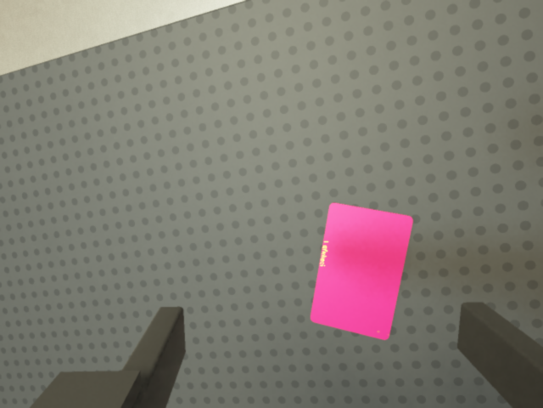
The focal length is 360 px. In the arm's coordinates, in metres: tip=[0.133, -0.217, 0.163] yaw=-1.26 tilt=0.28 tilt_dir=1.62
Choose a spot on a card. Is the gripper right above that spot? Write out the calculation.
Card: at (361, 269)
Spot straight below the gripper: (341, 252)
Offset right in the picture: about 0.013 m
Offset up in the picture: about -0.012 m
Picture right, in the arm's axes = (cos(yaw), sin(yaw)) = (cos(-1.26), sin(-1.26)) = (0.306, -0.952)
Picture up, in the arm's axes = (-sin(yaw), cos(yaw)) = (0.952, 0.306)
Move = offset right * picture right + offset up * picture up = 0.013 * (0.306, -0.952) + (-0.012) * (0.952, 0.306) = (-0.007, -0.016) m
New position = tip + move = (0.133, -0.217) + (-0.007, -0.016) = (0.126, -0.233) m
Length of the move = sqrt((-0.007)^2 + (-0.016)^2) = 0.017 m
Lined up (within 0.02 m)? 0.017 < 0.02, so yes
